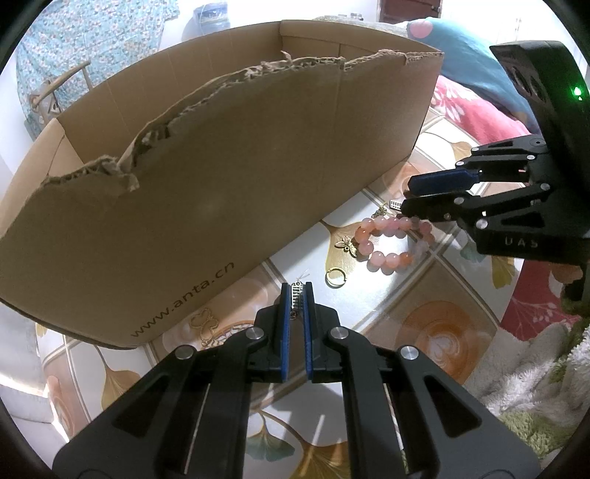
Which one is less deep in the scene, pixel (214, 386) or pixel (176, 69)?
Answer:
pixel (214, 386)
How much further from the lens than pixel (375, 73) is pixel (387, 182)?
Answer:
around 9.7 centimeters
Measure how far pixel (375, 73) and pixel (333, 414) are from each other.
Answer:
around 17.0 centimeters
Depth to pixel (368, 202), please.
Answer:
around 16.5 centimeters
